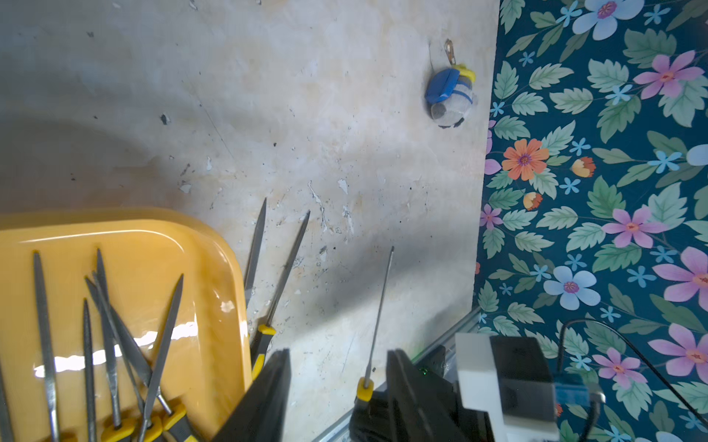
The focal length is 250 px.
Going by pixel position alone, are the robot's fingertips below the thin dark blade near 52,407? No.
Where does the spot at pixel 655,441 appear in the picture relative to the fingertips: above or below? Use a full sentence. In the picture, the spot at pixel 655,441 is below the fingertips.
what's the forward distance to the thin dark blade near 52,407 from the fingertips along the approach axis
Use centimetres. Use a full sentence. The fingertips would come level with the thin dark blade near 52,407 after a forward move of 2.6 centimeters.
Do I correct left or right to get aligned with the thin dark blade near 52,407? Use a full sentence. For alignment with the thin dark blade near 52,407, the direction of travel is left.
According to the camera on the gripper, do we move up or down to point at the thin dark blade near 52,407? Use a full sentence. In my own camera frame, to point at the thin dark blade near 52,407 I have to go down.
